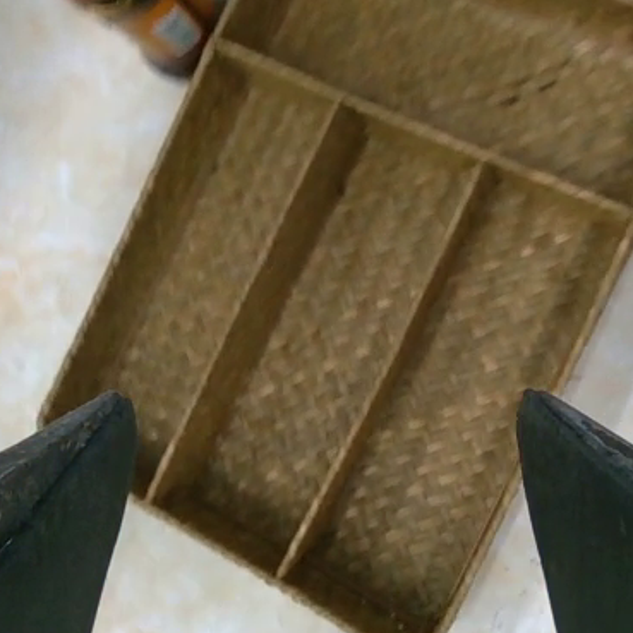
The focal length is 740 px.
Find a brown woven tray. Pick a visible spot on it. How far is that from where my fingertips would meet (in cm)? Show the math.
Where the fingertips would meet: pixel (325, 406), depth: about 14.9 cm
Brown woven tray: pixel (422, 143), depth: about 41.1 cm
Ahead = object depth - fingertip depth = 41.1 - 14.9 = 26.2 cm
Right of the fingertips: about 4.7 cm
Down from the fingertips: about -10.9 cm
Total distance = sqrt(ahead^2 + right^2 + down^2) = sqrt(26.2^2 + 4.7^2 + (-10.9)^2) = 28.8 cm
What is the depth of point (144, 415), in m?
0.47
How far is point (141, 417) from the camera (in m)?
0.47
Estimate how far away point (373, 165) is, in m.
0.45
